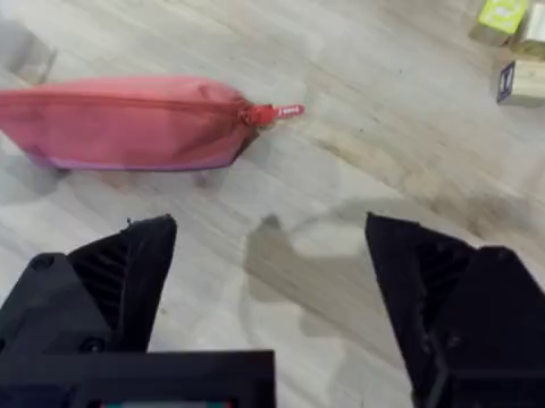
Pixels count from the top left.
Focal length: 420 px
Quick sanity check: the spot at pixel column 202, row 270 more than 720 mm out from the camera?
no
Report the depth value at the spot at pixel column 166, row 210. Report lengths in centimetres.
40.2 cm
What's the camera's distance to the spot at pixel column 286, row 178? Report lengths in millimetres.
387 mm
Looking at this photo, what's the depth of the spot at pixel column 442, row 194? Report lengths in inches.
14.5 in
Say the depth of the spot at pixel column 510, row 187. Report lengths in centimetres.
36.1 cm
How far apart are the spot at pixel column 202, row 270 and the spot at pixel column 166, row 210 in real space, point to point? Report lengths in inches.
2.7 in
